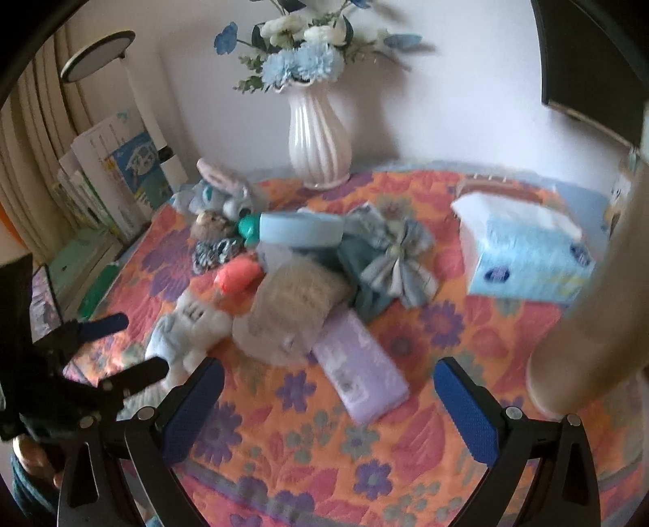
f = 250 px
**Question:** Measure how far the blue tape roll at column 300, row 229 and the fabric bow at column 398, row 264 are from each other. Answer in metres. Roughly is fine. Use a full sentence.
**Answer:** The actual distance between the blue tape roll at column 300, row 229 and the fabric bow at column 398, row 264 is close to 0.08 meters.

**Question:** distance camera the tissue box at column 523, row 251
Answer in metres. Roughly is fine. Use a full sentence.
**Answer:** Measured from the camera, the tissue box at column 523, row 251 is 0.14 meters away.

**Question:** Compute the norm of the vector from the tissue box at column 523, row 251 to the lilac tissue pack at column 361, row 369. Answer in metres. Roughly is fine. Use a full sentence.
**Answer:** The distance from the tissue box at column 523, row 251 to the lilac tissue pack at column 361, row 369 is 0.15 meters.

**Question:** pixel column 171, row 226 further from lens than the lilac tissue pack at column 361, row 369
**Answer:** Yes

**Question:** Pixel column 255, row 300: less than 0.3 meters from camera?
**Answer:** Yes

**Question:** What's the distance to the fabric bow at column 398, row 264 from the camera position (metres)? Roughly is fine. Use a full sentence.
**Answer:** The camera sees the fabric bow at column 398, row 264 at a depth of 0.19 meters.

